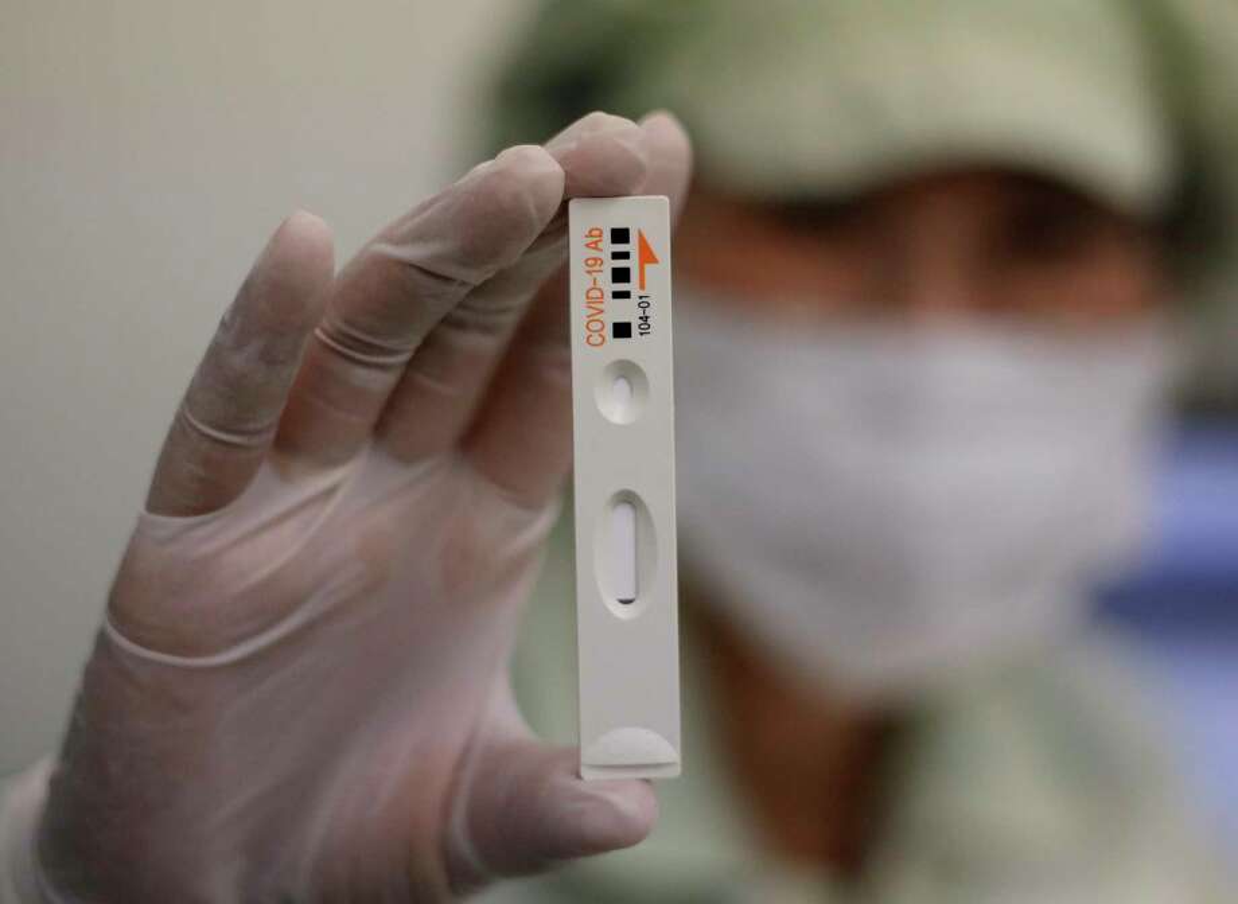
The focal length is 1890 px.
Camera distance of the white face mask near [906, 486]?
20.2 inches

